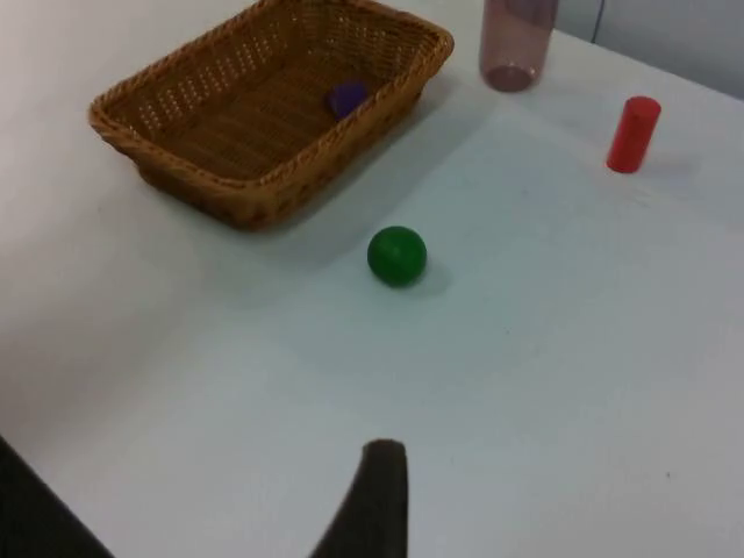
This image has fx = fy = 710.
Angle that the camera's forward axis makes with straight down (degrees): 43
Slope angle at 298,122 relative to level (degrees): 0
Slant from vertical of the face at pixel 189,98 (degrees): 16
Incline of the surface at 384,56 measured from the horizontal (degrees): 73
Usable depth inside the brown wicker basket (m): 0.059
